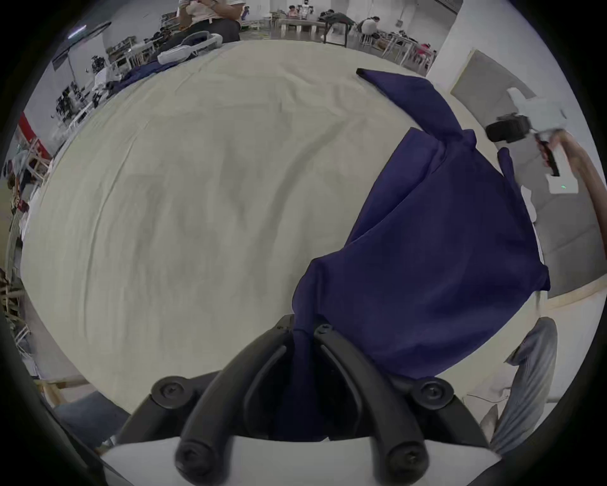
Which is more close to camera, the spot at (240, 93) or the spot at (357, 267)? The spot at (357, 267)
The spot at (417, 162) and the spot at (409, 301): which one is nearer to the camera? The spot at (409, 301)
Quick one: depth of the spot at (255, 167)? 156 millimeters
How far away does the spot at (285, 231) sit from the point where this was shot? 140 millimeters
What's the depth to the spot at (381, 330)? 123 millimeters
